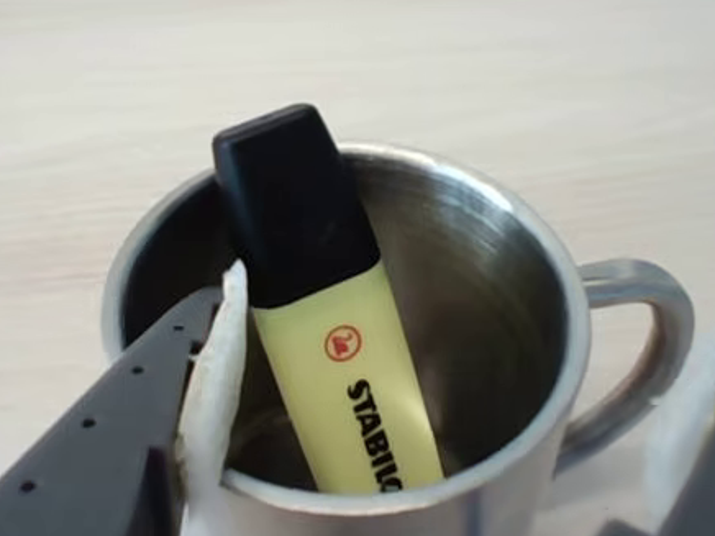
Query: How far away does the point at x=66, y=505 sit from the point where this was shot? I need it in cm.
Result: About 6 cm
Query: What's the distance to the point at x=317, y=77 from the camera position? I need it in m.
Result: About 0.31 m
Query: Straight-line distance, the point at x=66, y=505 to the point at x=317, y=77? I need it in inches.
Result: About 11 in
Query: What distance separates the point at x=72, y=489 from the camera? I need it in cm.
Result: About 6 cm
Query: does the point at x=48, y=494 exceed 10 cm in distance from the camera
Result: No
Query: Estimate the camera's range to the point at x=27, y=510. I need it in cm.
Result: About 6 cm
